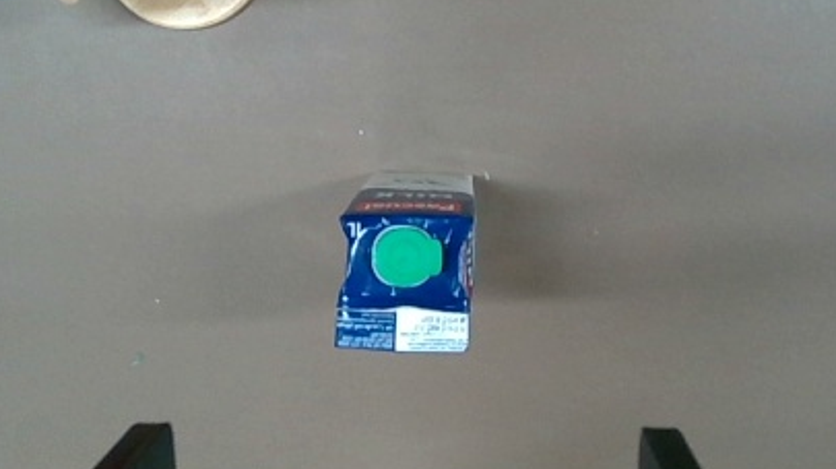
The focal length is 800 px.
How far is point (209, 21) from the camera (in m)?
0.593
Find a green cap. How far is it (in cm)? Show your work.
Position in the image: (405, 253)
Edges: (372, 257), (442, 257)
Size in pixels = 442 - 372 = 70 px
Real size ≈ 3.7 cm
Depth = focal length * real size / size in pixels = 800 * 3.7 / 70 = 42.3 cm
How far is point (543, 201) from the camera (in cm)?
62.0
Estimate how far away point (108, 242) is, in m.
0.624
